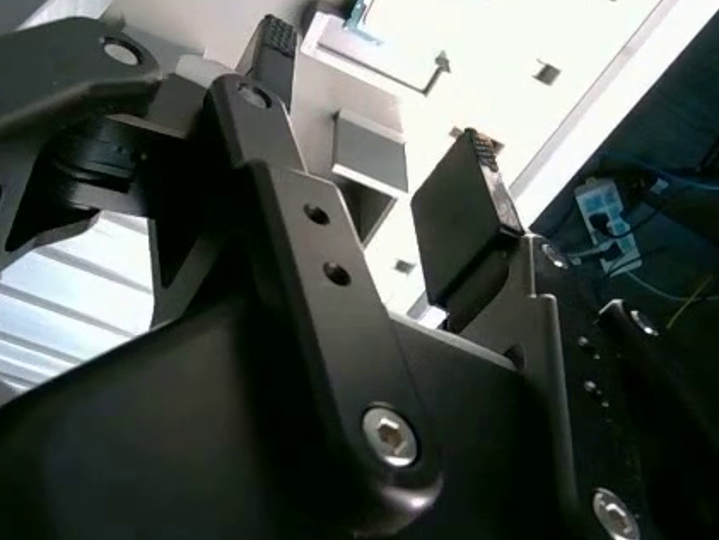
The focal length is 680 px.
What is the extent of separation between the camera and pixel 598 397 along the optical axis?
9.7cm

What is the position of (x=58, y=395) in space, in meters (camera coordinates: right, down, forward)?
(-0.029, 0.012, 0.063)

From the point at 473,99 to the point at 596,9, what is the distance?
0.190 ft

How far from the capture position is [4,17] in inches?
5.89

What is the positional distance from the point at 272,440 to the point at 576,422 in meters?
0.04

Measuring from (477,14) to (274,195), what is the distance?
0.20 metres

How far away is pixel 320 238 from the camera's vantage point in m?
0.09

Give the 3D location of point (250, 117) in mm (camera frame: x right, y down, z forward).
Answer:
(-18, -25, 110)

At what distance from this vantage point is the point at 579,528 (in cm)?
7.6

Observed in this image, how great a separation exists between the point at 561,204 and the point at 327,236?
1317mm

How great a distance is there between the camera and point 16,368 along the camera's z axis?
41.1cm

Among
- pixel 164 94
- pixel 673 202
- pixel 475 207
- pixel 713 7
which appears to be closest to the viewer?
pixel 164 94

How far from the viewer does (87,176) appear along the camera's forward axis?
11.2 cm

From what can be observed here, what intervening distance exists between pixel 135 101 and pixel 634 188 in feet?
4.30

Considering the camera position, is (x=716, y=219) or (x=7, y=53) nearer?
(x=7, y=53)

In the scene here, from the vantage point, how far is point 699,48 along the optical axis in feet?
3.69

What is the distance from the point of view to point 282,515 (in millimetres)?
66

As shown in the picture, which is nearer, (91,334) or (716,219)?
(91,334)

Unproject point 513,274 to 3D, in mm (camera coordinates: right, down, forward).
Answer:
(29, 1, 129)

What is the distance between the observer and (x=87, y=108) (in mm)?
98

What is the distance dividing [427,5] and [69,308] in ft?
0.84

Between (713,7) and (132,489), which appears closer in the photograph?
(132,489)

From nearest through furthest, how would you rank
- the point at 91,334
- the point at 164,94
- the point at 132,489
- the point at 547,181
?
the point at 132,489, the point at 164,94, the point at 547,181, the point at 91,334
